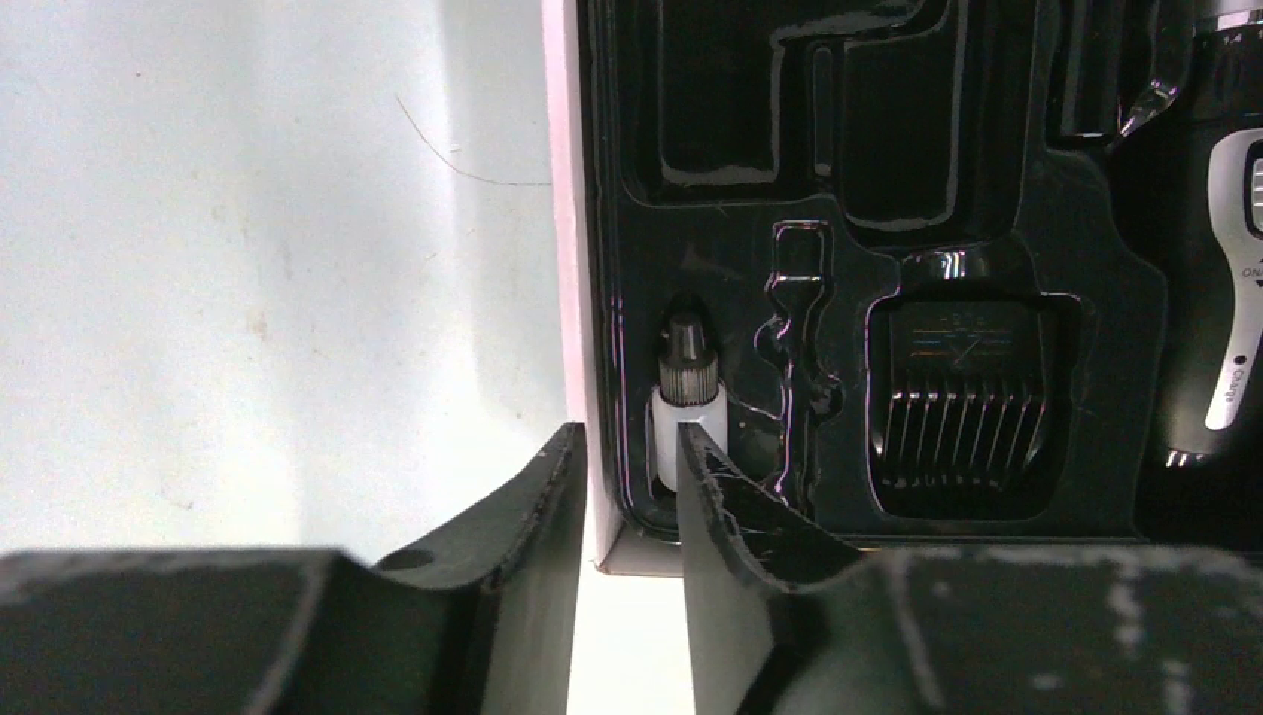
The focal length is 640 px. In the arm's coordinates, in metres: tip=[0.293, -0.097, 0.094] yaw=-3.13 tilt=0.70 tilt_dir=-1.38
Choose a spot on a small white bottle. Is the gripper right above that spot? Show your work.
Small white bottle: at (690, 395)
Spot straight below the gripper: (647, 404)
Gap right in the image ≈ 0.012 m
Gap up in the image ≈ 0.003 m
Image right, in the arm's axes = (cos(yaw), sin(yaw)) = (cos(-3.13), sin(-3.13)) = (-1.000, -0.012)
Image up, in the arm's axes = (-sin(yaw), cos(yaw)) = (0.012, -1.000)
Move = gap right · image right + gap up · image up = 0.012 · (-1.000, -0.012) + 0.003 · (0.012, -1.000) = (-0.012, -0.003) m
Goal = tip + move = (0.293, -0.097) + (-0.012, -0.003) = (0.281, -0.100) m
Length of the move = √((-0.012)² + (-0.003)²) = 0.012 m
Lined up (within 0.02 m)? 0.012 < 0.02, so yes
